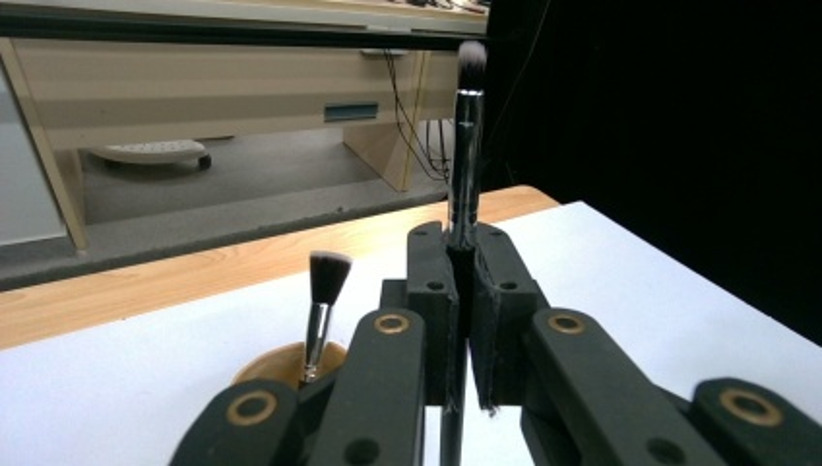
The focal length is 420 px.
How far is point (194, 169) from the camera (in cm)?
176.9
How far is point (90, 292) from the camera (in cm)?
38.5
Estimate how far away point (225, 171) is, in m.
1.796
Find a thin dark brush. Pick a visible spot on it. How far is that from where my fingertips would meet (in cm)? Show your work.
Where the fingertips would meet: pixel (447, 260), depth ≈ 11.4 cm
Thin dark brush: pixel (330, 263), depth ≈ 24.8 cm
Ahead = object depth − fingertip depth = 24.8 − 11.4 = 13.4 cm
Right of the fingertips ≈ -5.7 cm
Down from the fingertips ≈ 1.0 cm
Total distance = √(ahead² + right² + down²) = √(13.4² + (-5.7)² + 1.0²) = 14.6 cm
